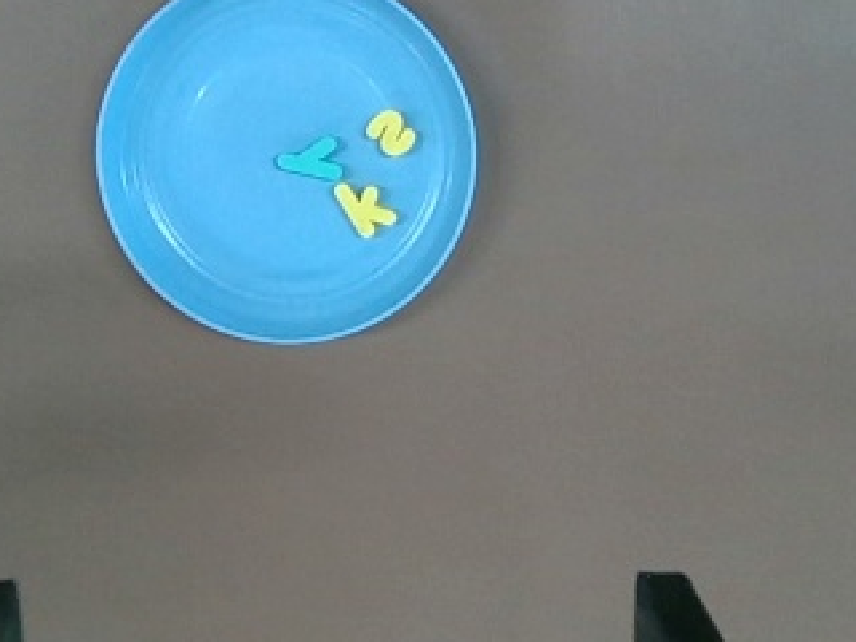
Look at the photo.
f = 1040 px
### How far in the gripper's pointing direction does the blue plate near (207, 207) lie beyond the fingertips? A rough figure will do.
40 cm.

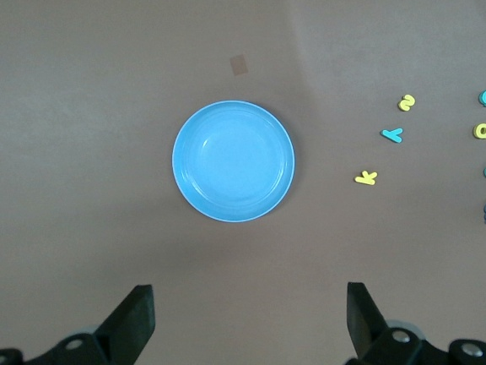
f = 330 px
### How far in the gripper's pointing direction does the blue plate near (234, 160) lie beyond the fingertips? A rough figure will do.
39 cm.

